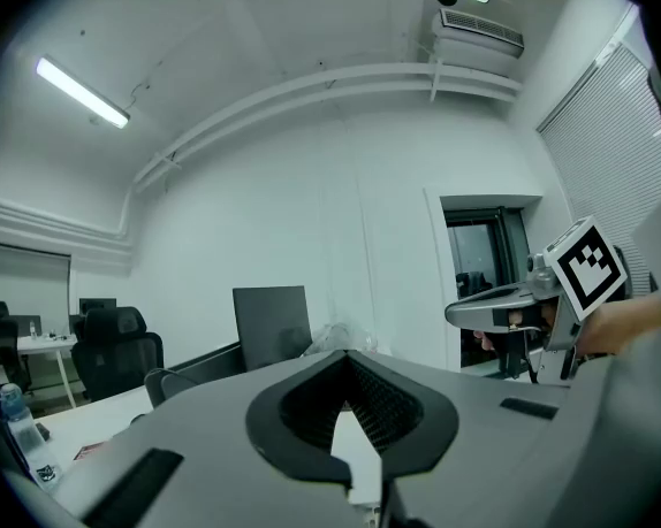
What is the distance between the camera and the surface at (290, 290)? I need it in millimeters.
888 mm
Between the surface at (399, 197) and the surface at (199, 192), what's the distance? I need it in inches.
88.4 in
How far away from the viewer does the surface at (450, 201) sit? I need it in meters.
1.198 m
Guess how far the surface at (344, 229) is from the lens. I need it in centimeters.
130.9 cm
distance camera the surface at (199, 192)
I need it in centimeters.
179.3 cm
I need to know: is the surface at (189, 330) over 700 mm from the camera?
Yep
